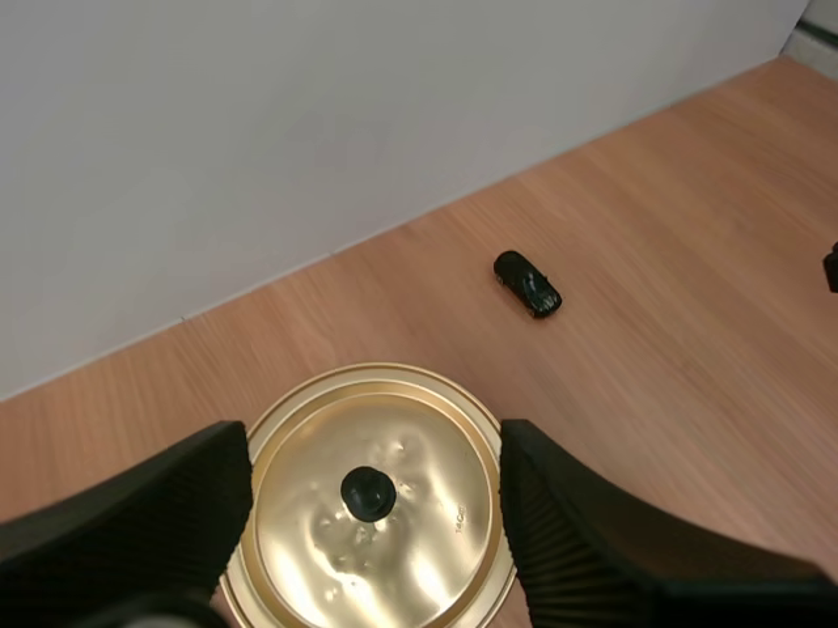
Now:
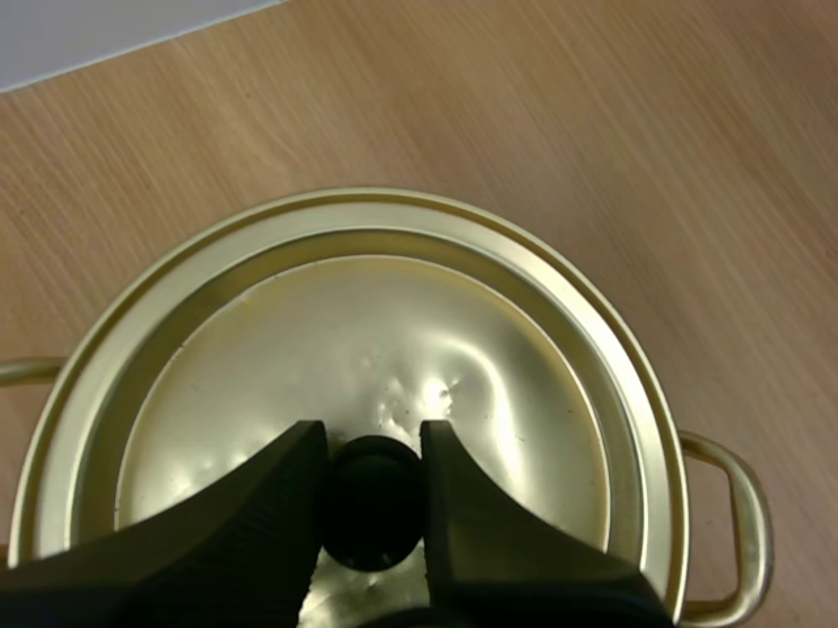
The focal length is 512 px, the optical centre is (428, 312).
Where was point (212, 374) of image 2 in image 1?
[285, 440]
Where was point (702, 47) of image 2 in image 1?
[586, 247]
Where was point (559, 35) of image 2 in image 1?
[492, 252]
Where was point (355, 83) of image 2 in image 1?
[370, 293]
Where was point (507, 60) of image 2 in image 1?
[460, 270]
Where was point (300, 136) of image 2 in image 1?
[339, 326]
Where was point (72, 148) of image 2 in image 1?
[218, 343]
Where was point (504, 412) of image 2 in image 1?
[428, 454]
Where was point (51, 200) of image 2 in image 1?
[206, 371]
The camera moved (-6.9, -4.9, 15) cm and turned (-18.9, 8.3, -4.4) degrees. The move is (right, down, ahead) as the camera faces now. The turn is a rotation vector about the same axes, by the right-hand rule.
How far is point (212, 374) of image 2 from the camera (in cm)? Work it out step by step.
Match in image 1: (285, 440)
Lens distortion: small
Without the rotation = (285, 440) rotated by (18.9, -8.3, 4.4) degrees = (202, 256)
Disparity in y = 256 − 374 = -118 px
Pixels from centre = 256 − 312 = -56 px
Depth = (focal length × move down − pixels from centre × move ahead) / disparity = (512 × (-4.9) − (-56) × 15) / (-118) = (-2508.8 − (-840)) / (-118) = -1668.8 / (-118) = 14.1 cm
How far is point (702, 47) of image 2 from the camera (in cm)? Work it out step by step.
Match in image 1: (586, 247)
Lens distortion: small
Without the rotation = (586, 247) rotated by (18.9, -8.3, 4.4) degrees = (530, 78)
Disparity in x = 530 − 702 = -172 px
Pixels from centre = 530 − 428 = 102 px
Depth = (focal length × move right − pixels from centre × move ahead) / disparity = (512 × (-6.9) − 102 × 15) / (-172) = (-3532.8 − 1530) / (-172) = -5062.8 / (-172) = 29.4 cm
